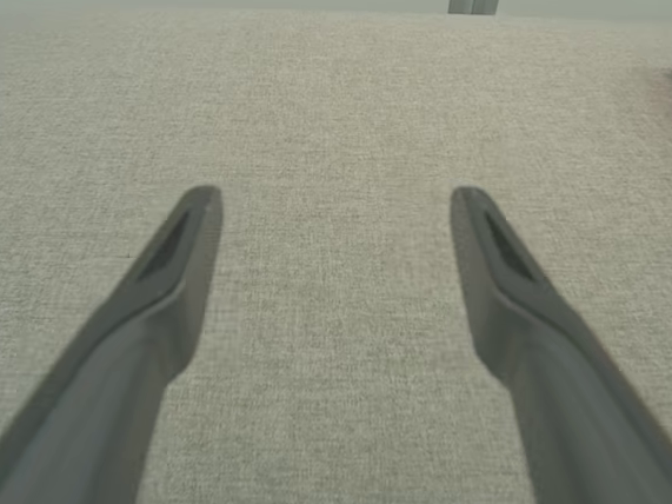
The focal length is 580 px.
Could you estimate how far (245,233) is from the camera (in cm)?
23.4

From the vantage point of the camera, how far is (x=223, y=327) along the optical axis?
204 mm

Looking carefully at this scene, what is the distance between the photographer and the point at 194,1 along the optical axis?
2.165 ft

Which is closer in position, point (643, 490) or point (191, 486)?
point (643, 490)

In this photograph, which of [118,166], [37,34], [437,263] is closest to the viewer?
[437,263]

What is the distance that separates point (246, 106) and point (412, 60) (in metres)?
0.114

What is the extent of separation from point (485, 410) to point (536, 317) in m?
0.117

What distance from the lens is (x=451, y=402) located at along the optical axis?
0.192m

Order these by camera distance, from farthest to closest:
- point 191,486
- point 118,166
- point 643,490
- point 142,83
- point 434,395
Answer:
point 142,83, point 118,166, point 434,395, point 191,486, point 643,490

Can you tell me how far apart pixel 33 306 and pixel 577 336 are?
189 mm

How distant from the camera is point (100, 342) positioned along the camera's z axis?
0.251 feet

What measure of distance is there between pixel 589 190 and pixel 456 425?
136mm

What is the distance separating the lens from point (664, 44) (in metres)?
0.382

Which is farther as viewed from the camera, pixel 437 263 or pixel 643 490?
pixel 437 263

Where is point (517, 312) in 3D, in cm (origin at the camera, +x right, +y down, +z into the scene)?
(2.6, 0.8, 8.5)

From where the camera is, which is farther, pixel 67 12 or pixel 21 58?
pixel 67 12

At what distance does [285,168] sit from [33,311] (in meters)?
0.119

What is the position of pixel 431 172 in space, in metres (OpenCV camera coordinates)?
(0.044, -0.037, 0.266)

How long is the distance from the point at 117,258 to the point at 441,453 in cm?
13.6

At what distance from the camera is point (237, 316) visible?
0.208m

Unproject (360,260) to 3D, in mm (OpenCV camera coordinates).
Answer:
(9, 3, 228)

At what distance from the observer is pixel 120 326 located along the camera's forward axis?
0.079 metres

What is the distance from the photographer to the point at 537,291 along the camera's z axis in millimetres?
86
